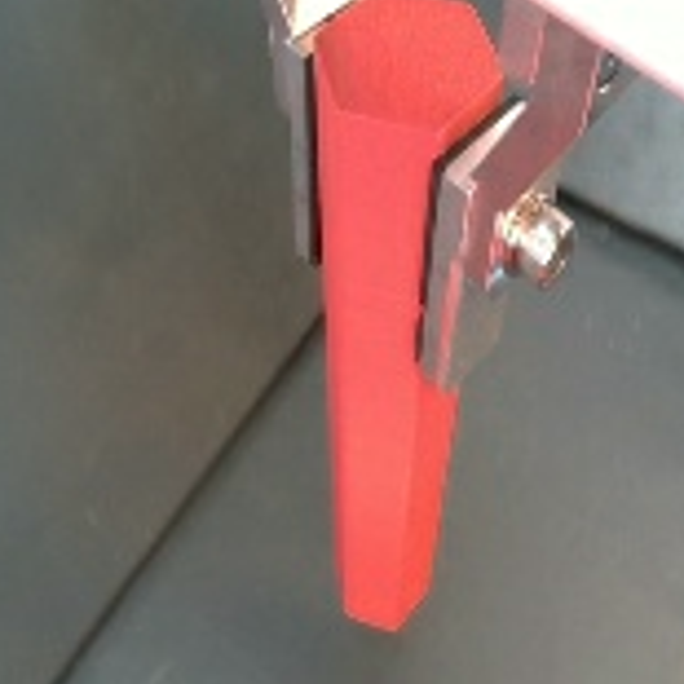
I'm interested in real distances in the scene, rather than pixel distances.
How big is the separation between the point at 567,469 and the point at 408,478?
151 mm

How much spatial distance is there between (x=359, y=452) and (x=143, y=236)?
148mm

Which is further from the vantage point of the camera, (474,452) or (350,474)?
(474,452)

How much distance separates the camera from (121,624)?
0.27 m

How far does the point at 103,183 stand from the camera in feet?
0.91

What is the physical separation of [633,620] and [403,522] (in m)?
0.13

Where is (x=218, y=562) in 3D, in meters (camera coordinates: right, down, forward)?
(-0.051, 0.068, 0.279)

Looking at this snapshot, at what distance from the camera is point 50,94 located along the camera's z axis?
267 mm

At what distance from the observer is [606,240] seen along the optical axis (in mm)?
370

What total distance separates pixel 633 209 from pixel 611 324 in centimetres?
5.4

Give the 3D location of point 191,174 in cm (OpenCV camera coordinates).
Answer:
(-6.4, -5.3, 30.0)

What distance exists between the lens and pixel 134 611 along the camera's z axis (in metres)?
0.27

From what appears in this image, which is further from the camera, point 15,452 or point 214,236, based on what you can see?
point 214,236

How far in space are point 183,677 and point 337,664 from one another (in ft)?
0.19

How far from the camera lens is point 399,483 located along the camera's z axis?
17.5cm

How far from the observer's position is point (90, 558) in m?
0.26

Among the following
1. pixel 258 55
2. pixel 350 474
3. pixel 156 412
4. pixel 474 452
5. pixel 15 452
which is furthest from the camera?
pixel 258 55

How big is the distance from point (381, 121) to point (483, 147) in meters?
0.02

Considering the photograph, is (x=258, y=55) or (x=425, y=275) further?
(x=258, y=55)

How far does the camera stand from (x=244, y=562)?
0.914 ft

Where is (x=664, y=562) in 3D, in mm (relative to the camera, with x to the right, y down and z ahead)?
(131, 68, 275)

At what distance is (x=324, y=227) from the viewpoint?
0.480 ft

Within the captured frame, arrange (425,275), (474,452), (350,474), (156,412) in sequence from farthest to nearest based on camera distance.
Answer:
1. (474,452)
2. (156,412)
3. (350,474)
4. (425,275)
